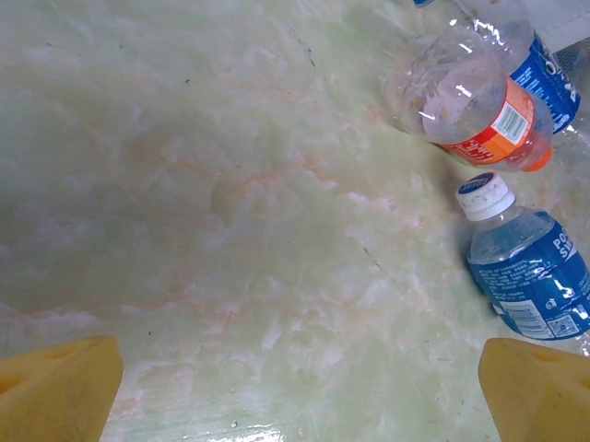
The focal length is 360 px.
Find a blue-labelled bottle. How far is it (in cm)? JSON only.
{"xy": [525, 261], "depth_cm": 22.2}
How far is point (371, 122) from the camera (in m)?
0.227
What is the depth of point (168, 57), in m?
0.157
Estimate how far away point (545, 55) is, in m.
0.256
